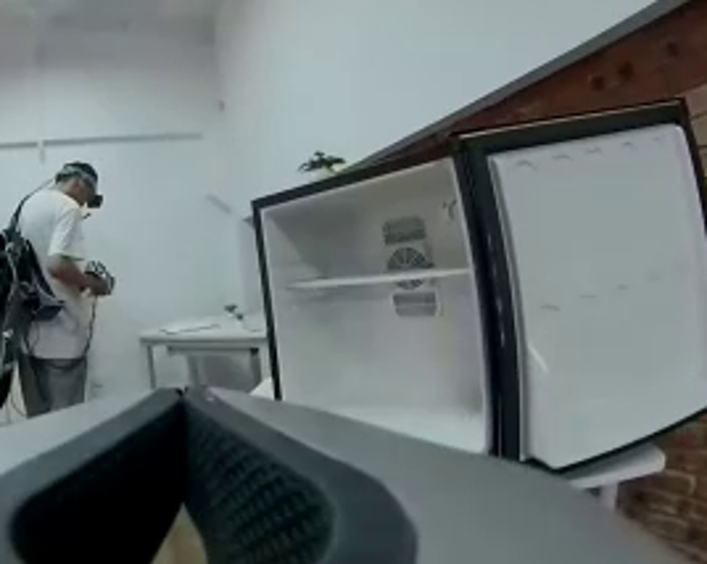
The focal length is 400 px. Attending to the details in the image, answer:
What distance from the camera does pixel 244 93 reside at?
238.2 cm

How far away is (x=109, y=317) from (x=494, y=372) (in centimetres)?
253.7

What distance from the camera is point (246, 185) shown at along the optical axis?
2.599m

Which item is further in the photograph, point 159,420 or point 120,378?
point 120,378

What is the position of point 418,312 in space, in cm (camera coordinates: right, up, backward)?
(12.7, -6.0, -84.6)

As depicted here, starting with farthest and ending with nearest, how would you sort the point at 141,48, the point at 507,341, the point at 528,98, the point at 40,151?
the point at 141,48
the point at 40,151
the point at 528,98
the point at 507,341

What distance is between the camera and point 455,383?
812 millimetres

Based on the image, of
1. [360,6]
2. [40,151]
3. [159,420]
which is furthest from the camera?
[40,151]

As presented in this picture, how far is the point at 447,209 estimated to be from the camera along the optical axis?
2.581 ft

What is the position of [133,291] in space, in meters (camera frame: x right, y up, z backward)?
(-1.457, -0.112, -2.448)

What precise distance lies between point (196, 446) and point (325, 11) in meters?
1.779

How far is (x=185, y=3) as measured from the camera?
2349 millimetres

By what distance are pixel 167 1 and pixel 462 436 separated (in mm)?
3142

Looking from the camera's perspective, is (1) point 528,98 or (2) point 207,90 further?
(2) point 207,90

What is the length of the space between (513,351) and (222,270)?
2.550 m

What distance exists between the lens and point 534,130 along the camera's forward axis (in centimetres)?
52.4

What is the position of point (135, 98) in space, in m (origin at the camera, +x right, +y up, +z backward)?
(-1.531, 1.355, -2.420)

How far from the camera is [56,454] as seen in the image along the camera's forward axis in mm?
61

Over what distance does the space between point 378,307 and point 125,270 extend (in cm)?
218.7

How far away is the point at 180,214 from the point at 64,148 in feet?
3.275

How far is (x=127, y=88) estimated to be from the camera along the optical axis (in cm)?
238.0

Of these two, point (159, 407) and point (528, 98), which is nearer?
point (159, 407)

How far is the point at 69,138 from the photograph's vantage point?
2161 mm
